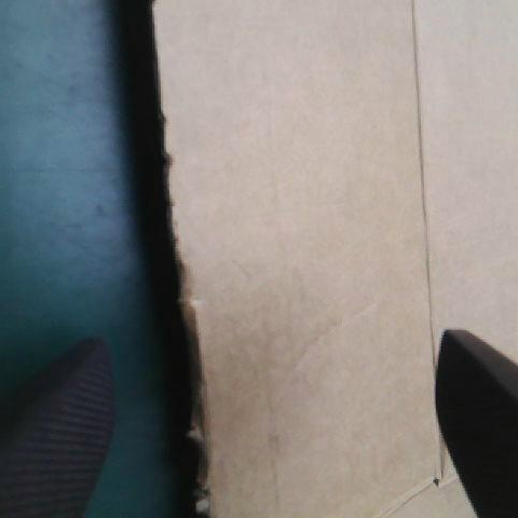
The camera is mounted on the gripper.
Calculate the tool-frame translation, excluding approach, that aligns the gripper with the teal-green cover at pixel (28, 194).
Left 2.4 in / up 1.3 in.
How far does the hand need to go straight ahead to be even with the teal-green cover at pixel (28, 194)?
Approximately 1.1 in.
